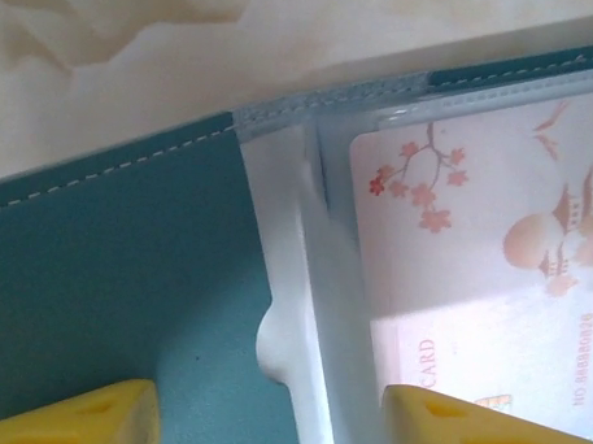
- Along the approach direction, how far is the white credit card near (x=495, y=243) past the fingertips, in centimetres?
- About 2.4 centimetres.
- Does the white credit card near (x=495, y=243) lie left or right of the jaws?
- Should be right.
